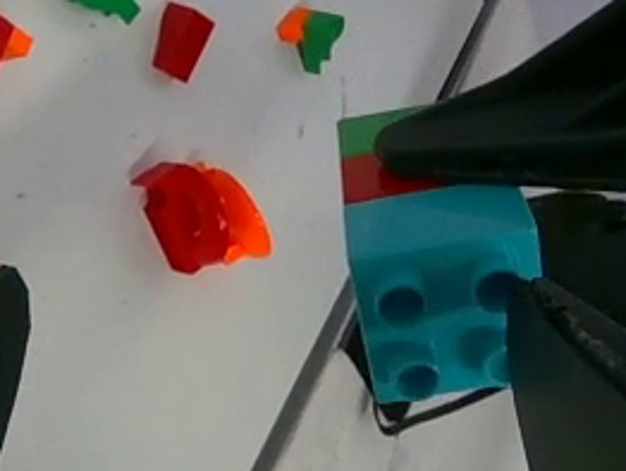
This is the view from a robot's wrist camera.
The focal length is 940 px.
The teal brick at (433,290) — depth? 0.155 m.
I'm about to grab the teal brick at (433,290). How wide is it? 0.029 m.
